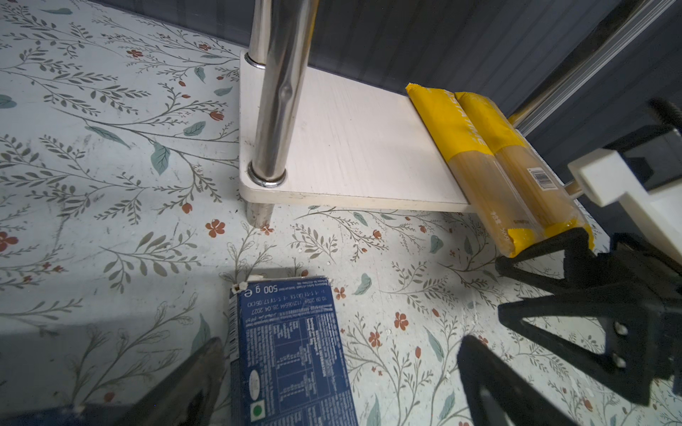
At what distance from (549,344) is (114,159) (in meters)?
0.38

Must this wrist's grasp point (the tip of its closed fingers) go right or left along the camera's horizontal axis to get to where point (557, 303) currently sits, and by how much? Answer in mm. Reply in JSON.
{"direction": "right", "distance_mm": 142}

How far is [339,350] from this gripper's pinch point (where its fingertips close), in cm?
8.9

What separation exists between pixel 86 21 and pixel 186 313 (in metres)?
0.37

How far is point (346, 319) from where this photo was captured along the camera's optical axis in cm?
22.0

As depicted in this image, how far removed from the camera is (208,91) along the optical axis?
31.0 cm

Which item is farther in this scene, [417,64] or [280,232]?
[417,64]

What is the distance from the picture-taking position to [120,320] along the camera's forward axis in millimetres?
161

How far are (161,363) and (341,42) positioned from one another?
1.738 ft

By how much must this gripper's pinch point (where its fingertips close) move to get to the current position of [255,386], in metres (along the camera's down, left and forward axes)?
(0.047, 0.052, 0.048)

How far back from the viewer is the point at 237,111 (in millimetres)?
310

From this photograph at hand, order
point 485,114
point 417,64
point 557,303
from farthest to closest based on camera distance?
point 417,64
point 485,114
point 557,303

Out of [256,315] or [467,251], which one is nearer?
[256,315]

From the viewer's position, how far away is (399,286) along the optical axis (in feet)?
0.86

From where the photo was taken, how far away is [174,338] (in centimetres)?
16.6

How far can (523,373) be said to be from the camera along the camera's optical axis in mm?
263

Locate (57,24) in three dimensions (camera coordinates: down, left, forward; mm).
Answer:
(-203, 326, 274)

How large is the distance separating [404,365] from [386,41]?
535 mm

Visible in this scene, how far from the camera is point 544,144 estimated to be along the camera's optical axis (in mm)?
738

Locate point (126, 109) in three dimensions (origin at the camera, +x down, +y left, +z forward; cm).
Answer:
(-10.2, 22.4, 24.9)

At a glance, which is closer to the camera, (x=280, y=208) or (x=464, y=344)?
(x=464, y=344)

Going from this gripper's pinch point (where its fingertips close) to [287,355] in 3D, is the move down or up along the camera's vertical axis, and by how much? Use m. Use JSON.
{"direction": "down", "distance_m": 0.038}

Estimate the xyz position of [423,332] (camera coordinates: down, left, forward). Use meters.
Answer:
(0.114, -0.084, 0.242)

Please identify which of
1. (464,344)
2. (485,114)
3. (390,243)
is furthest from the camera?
(485,114)

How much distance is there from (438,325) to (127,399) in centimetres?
25.8

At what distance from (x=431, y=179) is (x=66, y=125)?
362mm

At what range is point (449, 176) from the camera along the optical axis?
29.7 centimetres
